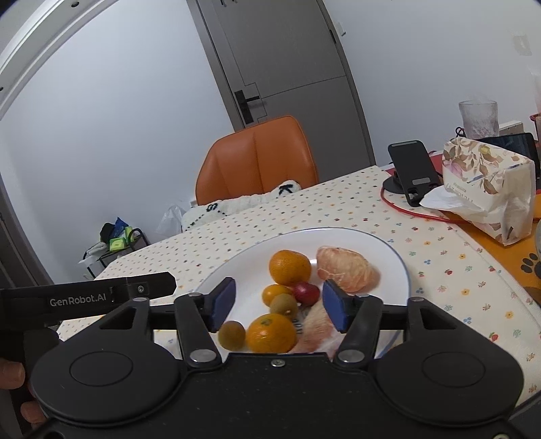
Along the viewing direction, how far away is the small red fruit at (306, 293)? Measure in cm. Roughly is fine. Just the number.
22
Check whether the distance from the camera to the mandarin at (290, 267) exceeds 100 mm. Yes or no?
Yes.
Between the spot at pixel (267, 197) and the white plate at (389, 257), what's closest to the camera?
white plate at (389, 257)
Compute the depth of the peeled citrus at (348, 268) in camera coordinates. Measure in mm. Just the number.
211
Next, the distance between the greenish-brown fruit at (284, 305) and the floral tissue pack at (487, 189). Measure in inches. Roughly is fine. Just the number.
9
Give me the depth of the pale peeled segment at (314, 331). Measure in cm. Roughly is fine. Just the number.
17
